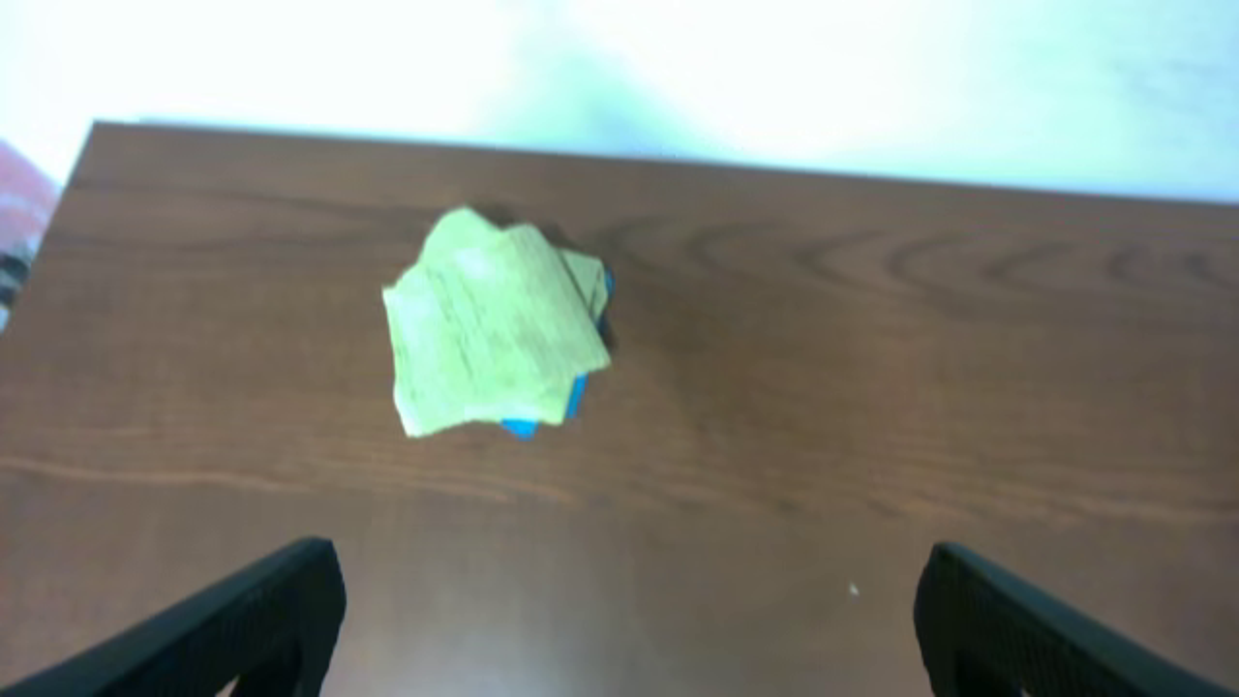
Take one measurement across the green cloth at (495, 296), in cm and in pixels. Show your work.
Real span ≈ 15.8 cm
Edge pixels: (489, 222), (506, 417)
Span in pixels = √((506 − 489)² + (417 − 222)²) = 196 px
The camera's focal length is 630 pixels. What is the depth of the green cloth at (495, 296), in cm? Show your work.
Depth = focal length × real span / span in pixels = 630 × 15.8 / 196 = 50.8 cm
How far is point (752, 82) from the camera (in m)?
0.59
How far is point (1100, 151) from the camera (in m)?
0.64
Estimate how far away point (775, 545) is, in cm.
52.4
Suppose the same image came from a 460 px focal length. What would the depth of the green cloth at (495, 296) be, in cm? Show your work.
Depth = focal length × real span / span in pixels = 460 × 15.8 / 196 = 37.1 cm
